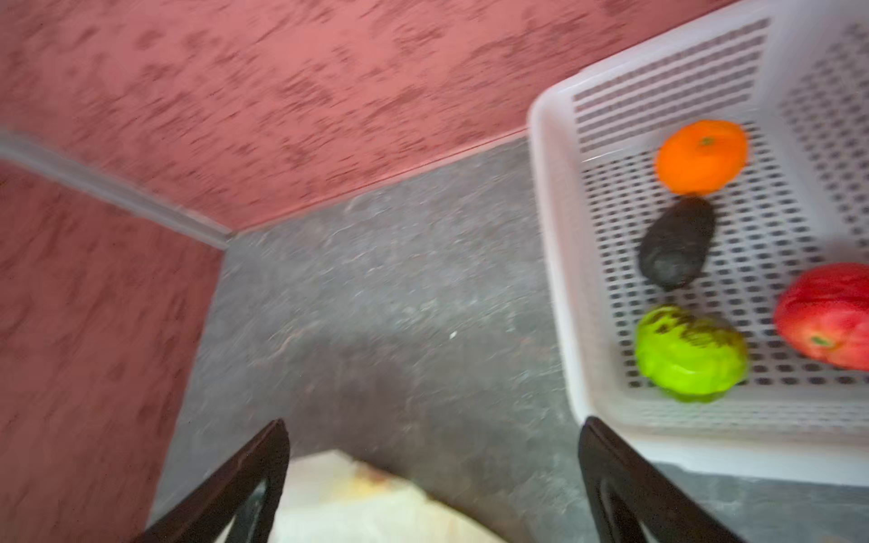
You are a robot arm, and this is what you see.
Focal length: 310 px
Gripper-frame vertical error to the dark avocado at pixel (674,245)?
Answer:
Down 3cm
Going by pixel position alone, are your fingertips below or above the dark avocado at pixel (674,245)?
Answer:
Below
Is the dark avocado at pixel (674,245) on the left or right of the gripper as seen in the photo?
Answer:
Right
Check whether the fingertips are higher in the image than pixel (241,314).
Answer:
No
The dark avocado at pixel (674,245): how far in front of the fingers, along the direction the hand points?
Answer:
20cm
